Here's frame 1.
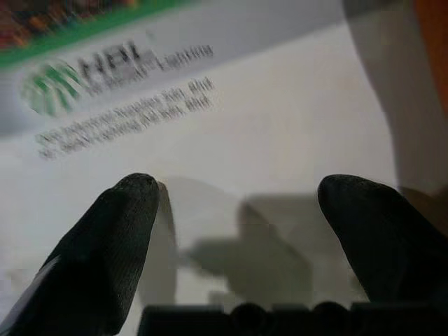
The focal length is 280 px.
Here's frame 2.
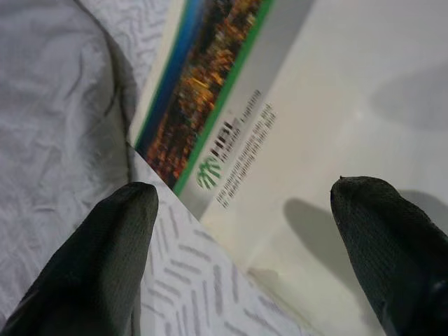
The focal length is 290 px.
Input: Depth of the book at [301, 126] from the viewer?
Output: approx. 175mm
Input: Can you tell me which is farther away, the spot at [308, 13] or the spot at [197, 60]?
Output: the spot at [197, 60]
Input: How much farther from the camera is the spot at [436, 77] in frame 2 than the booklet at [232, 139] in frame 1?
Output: 20mm
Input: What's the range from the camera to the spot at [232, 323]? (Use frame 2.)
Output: approx. 203mm
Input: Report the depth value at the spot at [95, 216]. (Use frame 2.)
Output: approx. 74mm
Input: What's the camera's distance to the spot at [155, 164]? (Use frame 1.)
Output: approx. 114mm
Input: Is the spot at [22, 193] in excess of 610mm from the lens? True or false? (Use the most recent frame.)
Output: false
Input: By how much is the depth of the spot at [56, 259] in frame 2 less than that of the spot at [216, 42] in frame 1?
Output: 55mm
